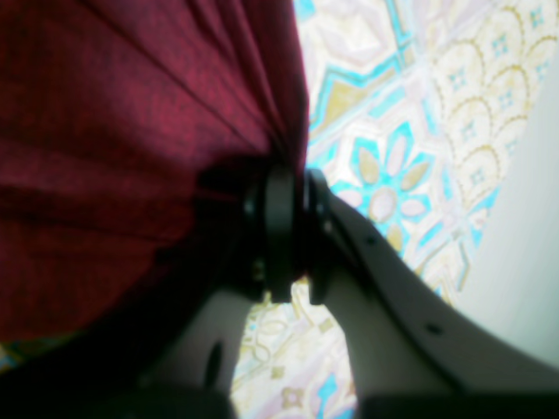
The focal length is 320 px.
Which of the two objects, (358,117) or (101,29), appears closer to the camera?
(101,29)

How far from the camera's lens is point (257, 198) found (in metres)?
0.096

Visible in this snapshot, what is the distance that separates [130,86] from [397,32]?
105mm

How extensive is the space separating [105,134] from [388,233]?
12.9 cm

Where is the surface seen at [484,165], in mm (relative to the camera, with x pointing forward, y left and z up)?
(174, -115, 25)

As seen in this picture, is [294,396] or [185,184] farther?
[294,396]

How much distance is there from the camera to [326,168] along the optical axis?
0.135 metres

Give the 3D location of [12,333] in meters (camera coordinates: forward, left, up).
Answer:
(0.100, 0.081, -0.038)

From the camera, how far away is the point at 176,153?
0.338 feet

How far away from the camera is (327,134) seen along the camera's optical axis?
0.130 m

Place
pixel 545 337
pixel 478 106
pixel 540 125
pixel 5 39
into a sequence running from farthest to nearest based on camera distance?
pixel 545 337 > pixel 540 125 > pixel 478 106 > pixel 5 39

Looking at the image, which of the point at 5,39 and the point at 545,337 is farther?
the point at 545,337

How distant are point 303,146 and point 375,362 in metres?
0.071

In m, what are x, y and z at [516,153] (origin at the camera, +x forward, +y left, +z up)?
(0.184, -0.142, 0.033)

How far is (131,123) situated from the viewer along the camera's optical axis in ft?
0.314

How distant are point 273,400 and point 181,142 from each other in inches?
5.41

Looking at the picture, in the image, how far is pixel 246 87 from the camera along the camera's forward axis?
10.3cm

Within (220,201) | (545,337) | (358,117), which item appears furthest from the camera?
(545,337)

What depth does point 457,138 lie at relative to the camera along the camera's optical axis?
16.0 cm

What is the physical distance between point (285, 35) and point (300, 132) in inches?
1.17

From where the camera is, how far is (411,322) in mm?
56

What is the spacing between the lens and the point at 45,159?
92mm

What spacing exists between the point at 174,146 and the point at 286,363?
0.119m
